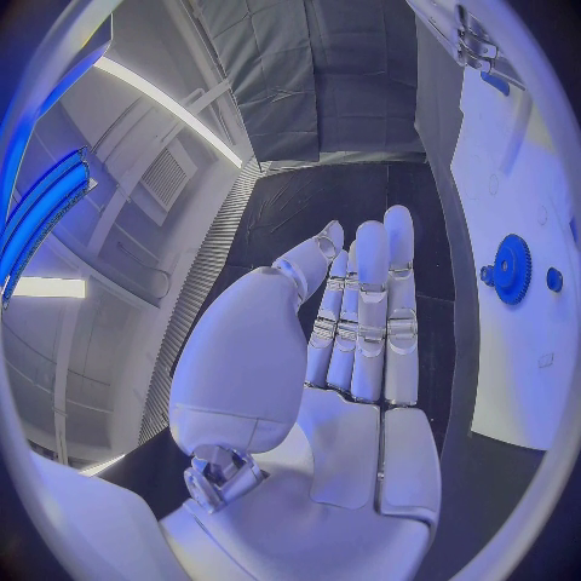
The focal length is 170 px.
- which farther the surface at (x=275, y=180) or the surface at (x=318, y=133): surface at (x=275, y=180)
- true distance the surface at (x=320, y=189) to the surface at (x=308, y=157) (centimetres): 34
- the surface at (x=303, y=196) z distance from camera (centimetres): 108
